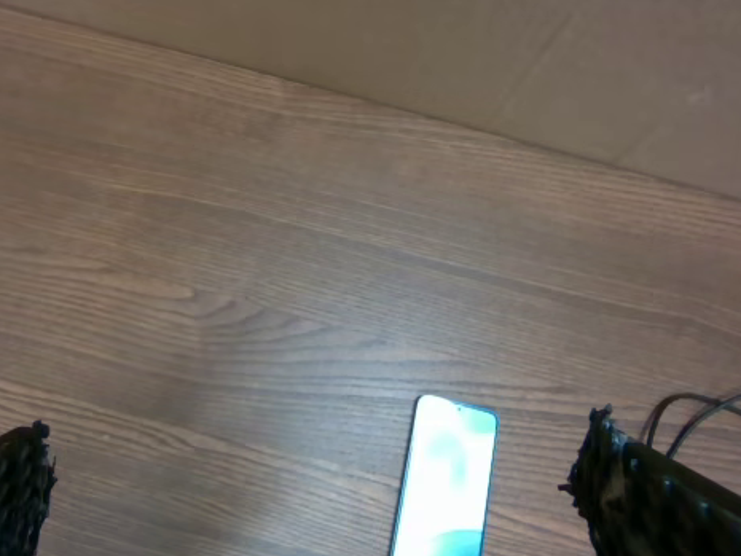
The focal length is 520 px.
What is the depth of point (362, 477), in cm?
45.2
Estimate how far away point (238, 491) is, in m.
0.440
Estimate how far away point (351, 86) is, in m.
0.559
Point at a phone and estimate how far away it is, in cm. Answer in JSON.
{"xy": [450, 458], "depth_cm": 45.7}
